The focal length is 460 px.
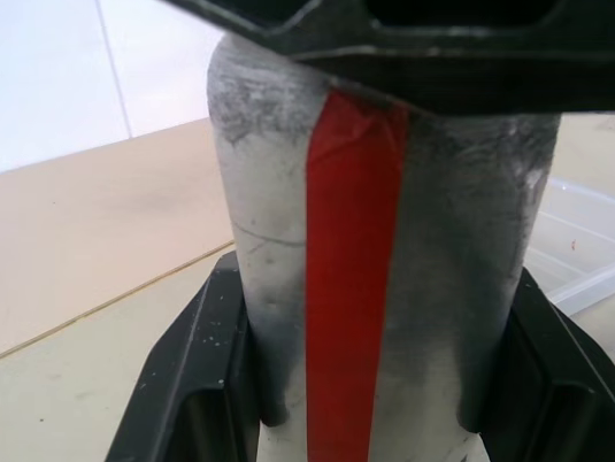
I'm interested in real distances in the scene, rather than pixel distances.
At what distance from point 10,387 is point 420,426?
21.8cm

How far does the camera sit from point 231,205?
6.1cm

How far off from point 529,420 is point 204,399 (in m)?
0.045

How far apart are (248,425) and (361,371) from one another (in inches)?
0.75

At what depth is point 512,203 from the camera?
56mm

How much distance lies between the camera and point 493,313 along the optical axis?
0.205 feet

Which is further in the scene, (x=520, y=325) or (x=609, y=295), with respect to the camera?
(x=609, y=295)

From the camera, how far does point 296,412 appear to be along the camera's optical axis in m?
0.071

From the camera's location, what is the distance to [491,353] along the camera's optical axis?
6.7 cm

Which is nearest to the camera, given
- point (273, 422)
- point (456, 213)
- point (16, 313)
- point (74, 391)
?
point (456, 213)

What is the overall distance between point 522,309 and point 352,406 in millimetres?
30

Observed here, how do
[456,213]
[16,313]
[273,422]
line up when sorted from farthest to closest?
[16,313] → [273,422] → [456,213]

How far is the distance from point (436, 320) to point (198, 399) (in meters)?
0.032

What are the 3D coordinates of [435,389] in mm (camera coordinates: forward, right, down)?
(66, 19, 23)

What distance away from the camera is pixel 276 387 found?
0.070 meters

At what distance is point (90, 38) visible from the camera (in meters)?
0.594

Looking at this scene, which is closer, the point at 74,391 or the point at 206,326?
the point at 206,326

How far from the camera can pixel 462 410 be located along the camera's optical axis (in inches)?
2.78

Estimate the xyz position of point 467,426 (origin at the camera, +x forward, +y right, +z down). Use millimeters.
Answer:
(74, 26, 32)

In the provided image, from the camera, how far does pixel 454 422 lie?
0.071 metres

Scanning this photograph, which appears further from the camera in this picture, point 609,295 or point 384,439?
point 609,295

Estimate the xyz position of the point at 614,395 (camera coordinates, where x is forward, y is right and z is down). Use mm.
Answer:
(58, 40, 22)

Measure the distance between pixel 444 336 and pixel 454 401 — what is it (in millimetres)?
15
